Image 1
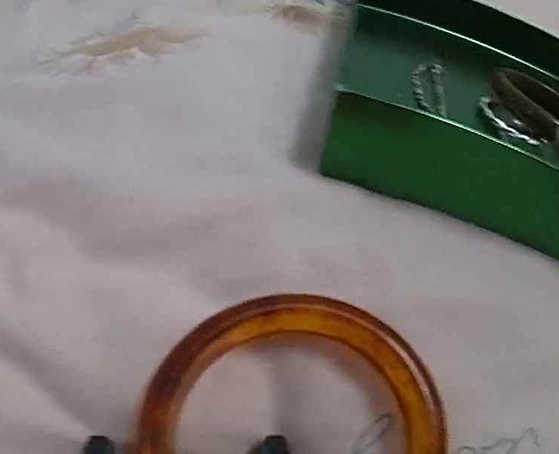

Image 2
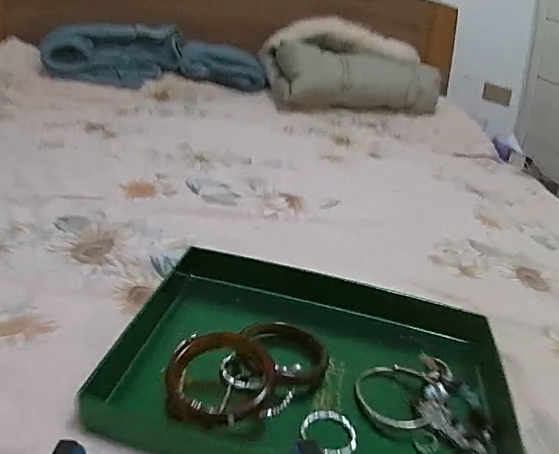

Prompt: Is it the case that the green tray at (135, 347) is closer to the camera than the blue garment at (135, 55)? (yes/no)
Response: yes

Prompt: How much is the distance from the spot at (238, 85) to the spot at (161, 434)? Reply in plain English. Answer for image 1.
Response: The segment joining the spot at (238, 85) and the spot at (161, 434) has a length of 15.1 centimeters.

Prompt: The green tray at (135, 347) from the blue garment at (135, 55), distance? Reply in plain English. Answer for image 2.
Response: A string stretched from the green tray at (135, 347) to the blue garment at (135, 55) would measure 117.8 centimeters.

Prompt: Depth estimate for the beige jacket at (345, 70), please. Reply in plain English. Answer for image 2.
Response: From where the picture was taken, the beige jacket at (345, 70) is about 128.4 centimeters away.

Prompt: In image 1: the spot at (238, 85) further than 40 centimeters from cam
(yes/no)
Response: no

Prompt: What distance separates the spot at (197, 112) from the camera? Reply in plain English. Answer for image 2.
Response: Looking through the camera, the spot at (197, 112) is about 117.9 centimeters away.

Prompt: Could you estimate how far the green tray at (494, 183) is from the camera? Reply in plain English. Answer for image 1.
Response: The depth at the green tray at (494, 183) is 14.3 centimeters.

